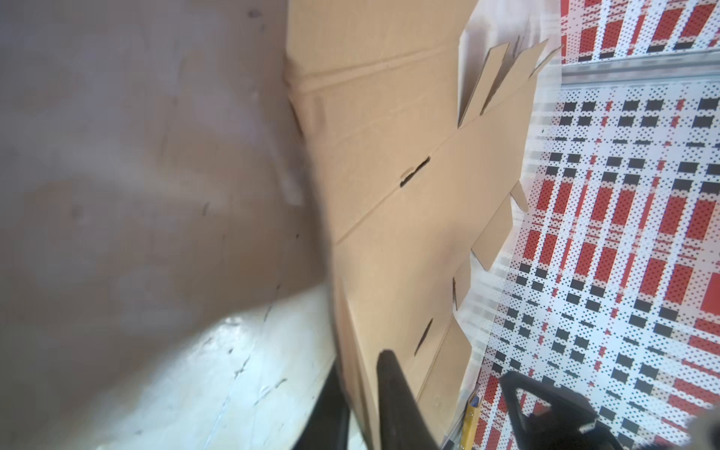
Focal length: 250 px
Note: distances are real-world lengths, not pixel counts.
Kindly provide the distance between point 152,164 and point 177,375. Reply in plain English. Answer: ~6.3 cm
Kindly provide the distance between point 322,297 and point 73,425. Reply in plain English. Answer: ~8.2 cm
Kindly provide the distance between point 302,377 and point 600,194. Reply in plain English. Answer: ~70.5 cm
What depth does the camera see point 177,375 at? Reply in plain English. Answer: 8.2 cm or so.
From the camera, how far is point 152,164? Reply in plain English. Answer: Roughly 6.5 cm from the viewpoint.
